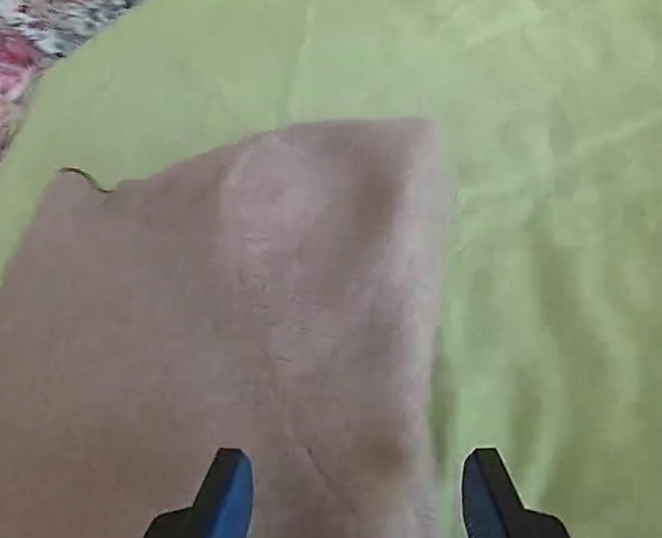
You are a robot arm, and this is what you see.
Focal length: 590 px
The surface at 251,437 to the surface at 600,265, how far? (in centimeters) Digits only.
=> 12.6
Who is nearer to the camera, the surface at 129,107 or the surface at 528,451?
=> surface at 528,451
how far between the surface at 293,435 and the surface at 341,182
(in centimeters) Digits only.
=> 9.3
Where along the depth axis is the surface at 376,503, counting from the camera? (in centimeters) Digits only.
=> 13.1
